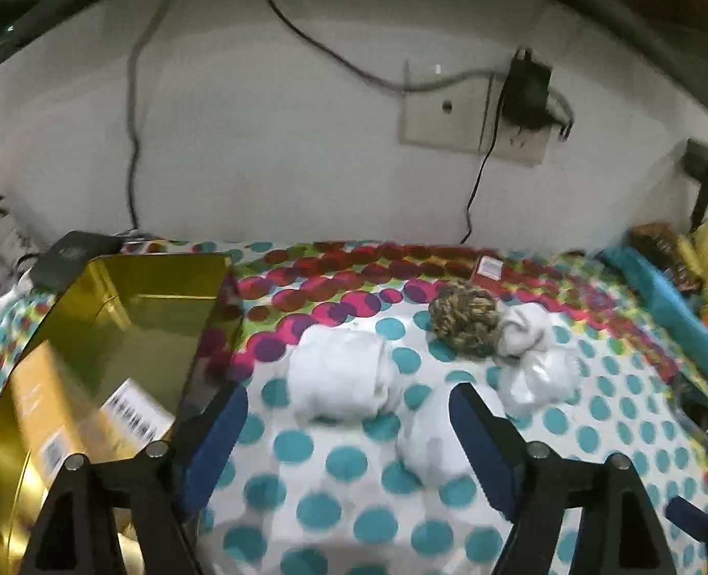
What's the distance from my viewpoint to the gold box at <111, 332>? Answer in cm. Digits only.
21.5

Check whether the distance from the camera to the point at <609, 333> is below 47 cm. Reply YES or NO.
YES

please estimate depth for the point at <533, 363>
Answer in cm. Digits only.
19.0

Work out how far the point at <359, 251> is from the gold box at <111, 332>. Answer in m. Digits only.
0.261

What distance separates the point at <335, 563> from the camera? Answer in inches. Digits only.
4.6

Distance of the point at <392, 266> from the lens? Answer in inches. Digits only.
12.6

